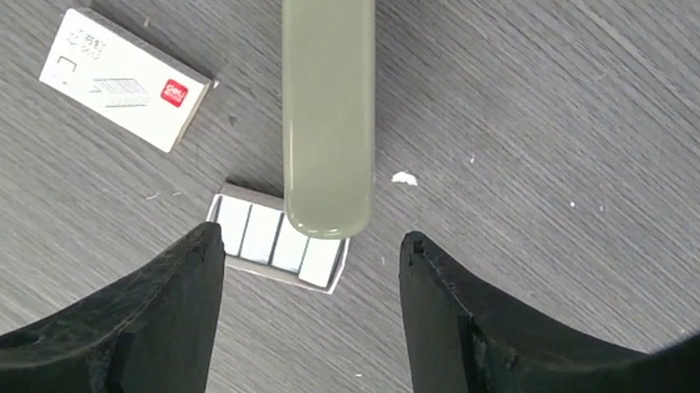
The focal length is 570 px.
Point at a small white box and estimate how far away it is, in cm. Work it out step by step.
Pixel: (126, 97)
Edges: (54, 39), (190, 118)
Size in pixels = sqrt((190 - 54)**2 + (118 - 39)**2) = 157 px
Physical size ~ 5.6 cm
Depth = focal length * physical size / size in pixels = 570 * 5.6 / 157 = 20.3 cm
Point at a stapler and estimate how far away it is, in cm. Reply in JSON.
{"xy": [328, 64], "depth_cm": 17.3}
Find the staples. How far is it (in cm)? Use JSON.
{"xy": [277, 241], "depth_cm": 23.1}
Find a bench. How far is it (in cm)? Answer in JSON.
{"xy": [614, 51], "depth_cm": 20.7}
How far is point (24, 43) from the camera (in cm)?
22.1
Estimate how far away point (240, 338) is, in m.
0.257
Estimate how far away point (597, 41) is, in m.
0.206
